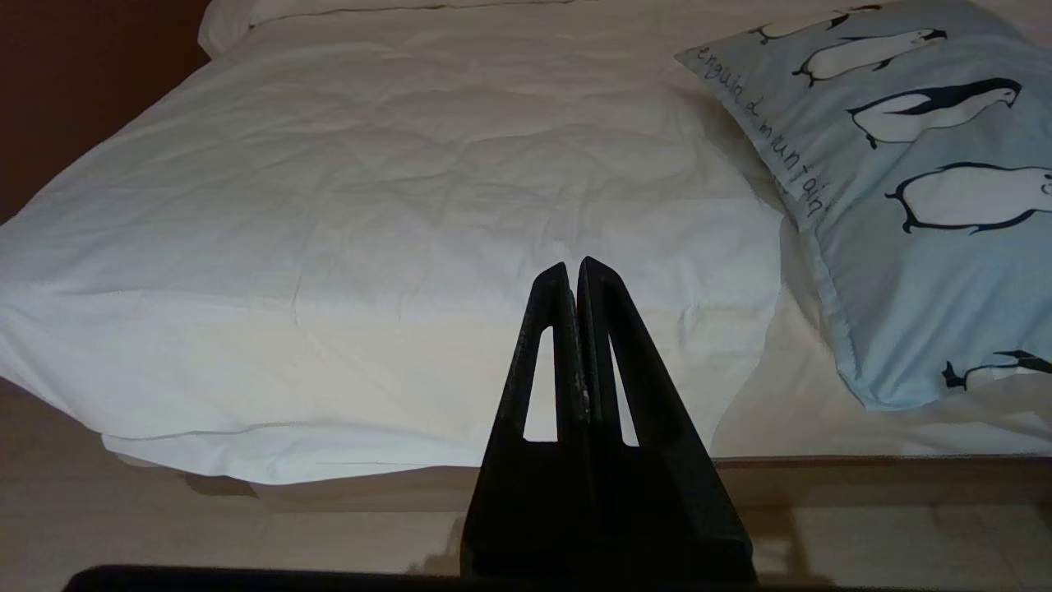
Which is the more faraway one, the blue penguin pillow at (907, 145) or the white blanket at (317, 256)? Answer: white blanket
